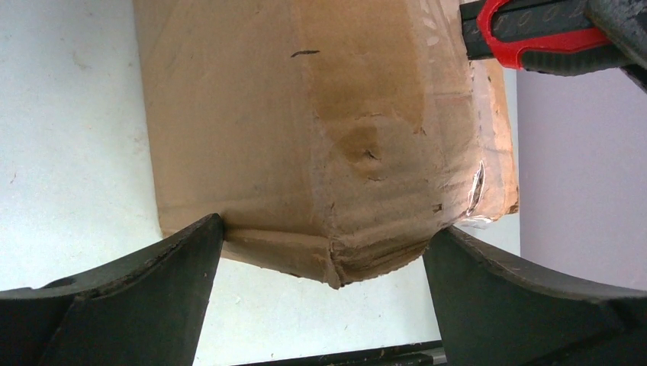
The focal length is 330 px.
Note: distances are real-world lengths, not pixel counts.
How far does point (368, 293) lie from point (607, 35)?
13.21 inches

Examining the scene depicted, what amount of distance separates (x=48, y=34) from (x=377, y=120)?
0.241 metres

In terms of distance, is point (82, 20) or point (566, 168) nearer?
point (82, 20)

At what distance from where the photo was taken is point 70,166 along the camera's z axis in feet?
0.698

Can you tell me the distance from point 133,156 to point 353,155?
0.676ft

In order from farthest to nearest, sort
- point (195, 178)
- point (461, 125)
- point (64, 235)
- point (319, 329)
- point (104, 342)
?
point (319, 329), point (64, 235), point (195, 178), point (461, 125), point (104, 342)

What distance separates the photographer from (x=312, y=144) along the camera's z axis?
91 millimetres

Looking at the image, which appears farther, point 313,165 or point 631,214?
point 631,214

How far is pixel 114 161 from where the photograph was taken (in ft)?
0.750

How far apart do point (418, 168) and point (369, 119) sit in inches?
0.97

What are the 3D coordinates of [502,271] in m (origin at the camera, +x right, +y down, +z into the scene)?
(0.045, 0.023, 0.084)

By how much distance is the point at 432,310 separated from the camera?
0.454 meters

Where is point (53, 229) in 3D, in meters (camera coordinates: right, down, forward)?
(-0.172, 0.029, 0.204)

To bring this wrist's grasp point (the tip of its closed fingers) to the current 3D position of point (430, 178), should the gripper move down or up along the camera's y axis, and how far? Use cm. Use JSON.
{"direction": "up", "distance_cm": 1.9}

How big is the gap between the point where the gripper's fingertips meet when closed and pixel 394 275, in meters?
0.290

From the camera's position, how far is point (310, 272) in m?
0.102

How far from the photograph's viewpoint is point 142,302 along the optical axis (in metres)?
0.084

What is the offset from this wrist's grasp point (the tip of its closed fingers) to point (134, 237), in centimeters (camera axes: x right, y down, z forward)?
(-13.4, 2.1, 8.3)

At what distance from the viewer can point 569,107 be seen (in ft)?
2.344

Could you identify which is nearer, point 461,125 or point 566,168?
point 461,125

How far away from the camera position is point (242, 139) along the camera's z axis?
0.120 m

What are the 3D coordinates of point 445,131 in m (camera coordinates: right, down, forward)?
(0.042, -0.018, 0.114)

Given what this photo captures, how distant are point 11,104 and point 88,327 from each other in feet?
0.688

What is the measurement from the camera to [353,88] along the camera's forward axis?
9.4 cm

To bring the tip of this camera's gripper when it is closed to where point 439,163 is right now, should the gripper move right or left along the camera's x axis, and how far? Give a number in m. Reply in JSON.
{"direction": "right", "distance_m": 0.041}

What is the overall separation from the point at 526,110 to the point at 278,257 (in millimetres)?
858

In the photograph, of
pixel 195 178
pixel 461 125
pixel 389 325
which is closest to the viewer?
pixel 461 125
